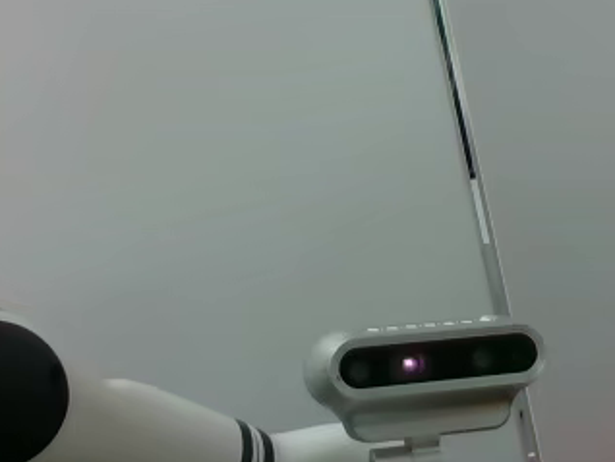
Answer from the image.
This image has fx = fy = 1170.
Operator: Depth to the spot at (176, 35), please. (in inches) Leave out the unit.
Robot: 26.9
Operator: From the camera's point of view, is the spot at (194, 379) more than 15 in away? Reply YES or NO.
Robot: YES
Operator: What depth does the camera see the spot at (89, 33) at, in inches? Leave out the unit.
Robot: 27.1
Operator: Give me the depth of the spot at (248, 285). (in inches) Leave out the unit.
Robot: 26.2
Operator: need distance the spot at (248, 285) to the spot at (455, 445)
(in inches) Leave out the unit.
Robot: 5.8
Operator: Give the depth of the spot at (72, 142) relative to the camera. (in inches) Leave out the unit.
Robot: 26.9
